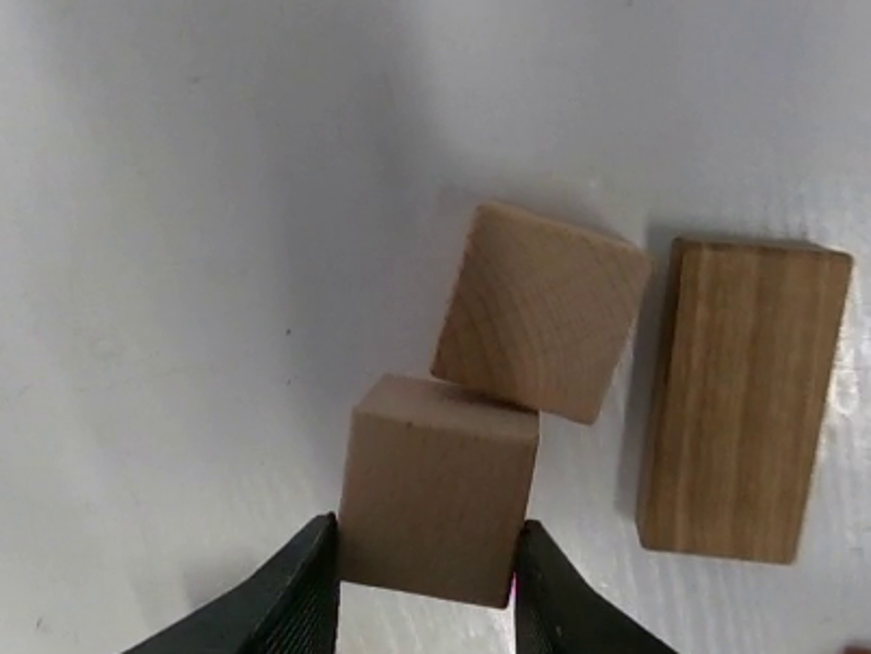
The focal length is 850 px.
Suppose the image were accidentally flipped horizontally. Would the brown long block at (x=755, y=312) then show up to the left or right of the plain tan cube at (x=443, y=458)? left
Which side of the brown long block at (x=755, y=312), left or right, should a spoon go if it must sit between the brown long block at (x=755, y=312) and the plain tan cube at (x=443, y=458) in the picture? left
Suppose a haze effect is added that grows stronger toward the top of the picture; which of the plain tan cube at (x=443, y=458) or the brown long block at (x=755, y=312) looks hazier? the brown long block
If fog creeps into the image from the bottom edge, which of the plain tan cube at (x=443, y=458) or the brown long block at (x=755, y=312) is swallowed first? the plain tan cube
